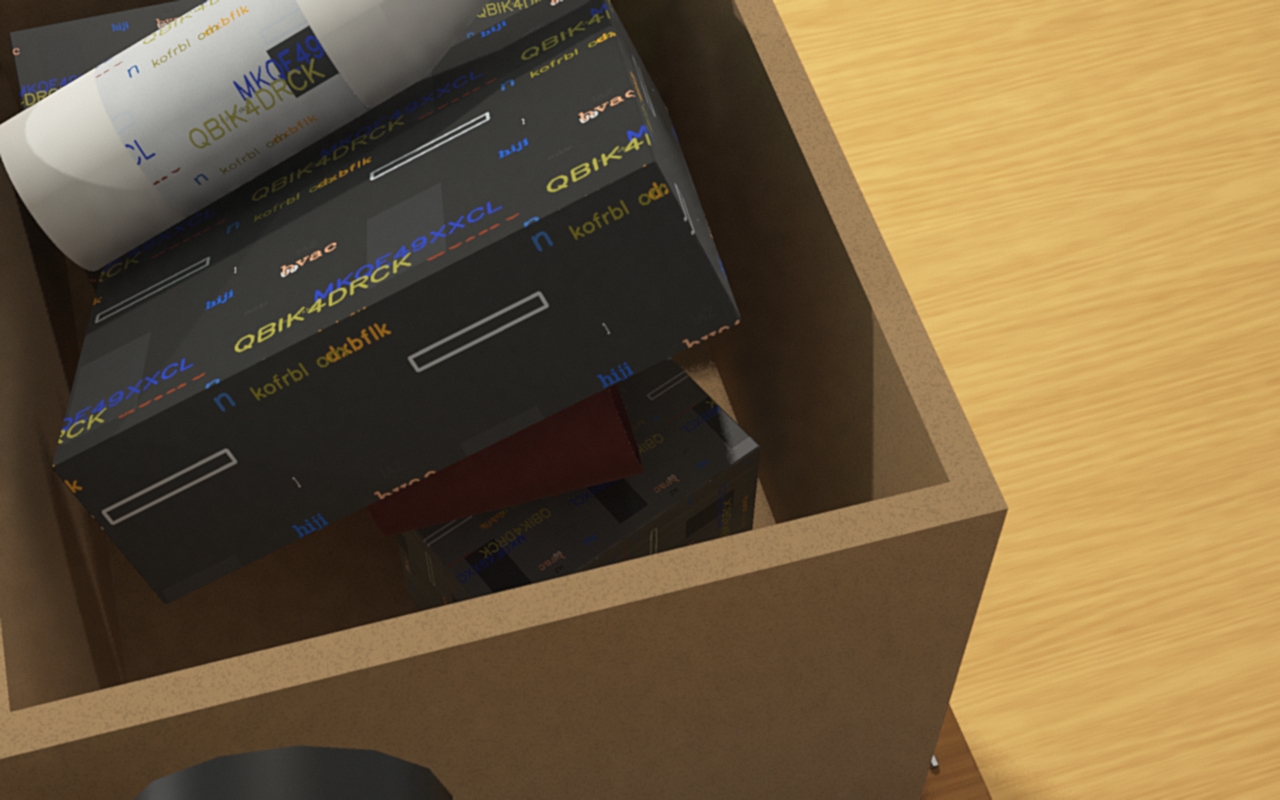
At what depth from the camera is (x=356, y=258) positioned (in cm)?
60.5

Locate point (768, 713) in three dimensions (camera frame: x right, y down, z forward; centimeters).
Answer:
(4.2, 10.3, 62.8)

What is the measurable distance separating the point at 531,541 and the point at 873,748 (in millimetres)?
148

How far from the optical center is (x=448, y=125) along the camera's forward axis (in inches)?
25.84

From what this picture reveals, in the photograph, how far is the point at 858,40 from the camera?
2121 mm

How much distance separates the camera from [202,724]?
1.732 feet

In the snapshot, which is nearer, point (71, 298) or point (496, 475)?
point (496, 475)

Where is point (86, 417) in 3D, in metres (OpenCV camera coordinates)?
(-0.176, 0.006, 0.606)

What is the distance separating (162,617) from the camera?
78.2cm

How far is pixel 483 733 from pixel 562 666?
0.131 ft

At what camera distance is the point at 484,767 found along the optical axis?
1.970 ft

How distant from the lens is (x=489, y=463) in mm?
679

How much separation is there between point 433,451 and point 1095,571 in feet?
4.05

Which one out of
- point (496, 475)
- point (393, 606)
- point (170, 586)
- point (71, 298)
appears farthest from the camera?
point (71, 298)

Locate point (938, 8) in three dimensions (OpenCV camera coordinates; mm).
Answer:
(336, -441, 2150)

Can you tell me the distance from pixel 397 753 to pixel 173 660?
22.7 cm

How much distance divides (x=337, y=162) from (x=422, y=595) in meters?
0.19

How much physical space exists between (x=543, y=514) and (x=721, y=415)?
0.08 meters

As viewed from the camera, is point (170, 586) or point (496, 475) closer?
point (170, 586)

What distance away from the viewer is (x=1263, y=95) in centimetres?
207.4

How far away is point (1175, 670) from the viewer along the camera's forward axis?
1.68 meters

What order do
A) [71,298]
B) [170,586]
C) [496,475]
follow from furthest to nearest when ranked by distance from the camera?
[71,298], [496,475], [170,586]
